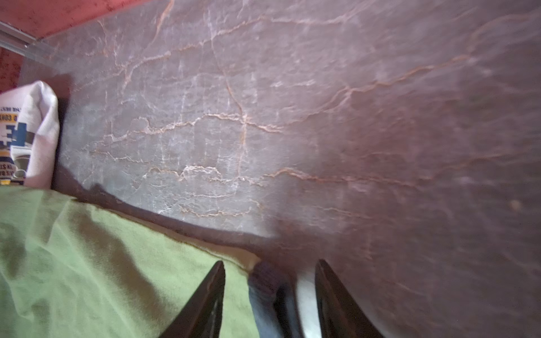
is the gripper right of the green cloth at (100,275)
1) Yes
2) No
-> 1
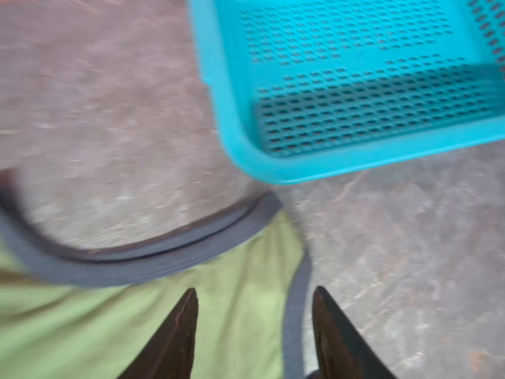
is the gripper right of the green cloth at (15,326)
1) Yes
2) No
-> 1
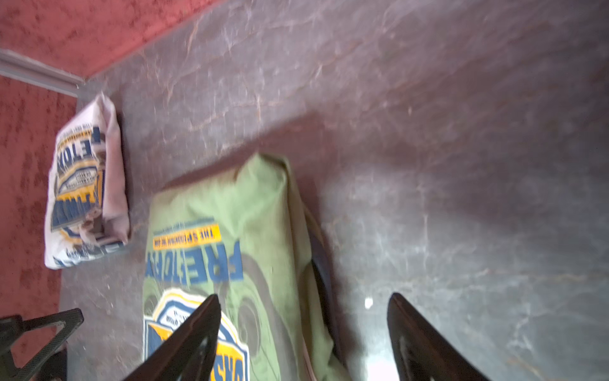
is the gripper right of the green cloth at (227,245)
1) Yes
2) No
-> 1
